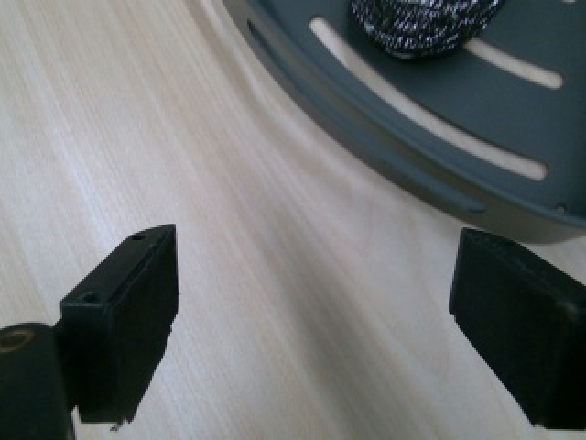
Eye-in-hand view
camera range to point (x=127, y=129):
17.2 cm
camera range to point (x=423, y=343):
15.9 cm
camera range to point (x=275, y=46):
14.7 cm
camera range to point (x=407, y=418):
15.6 cm
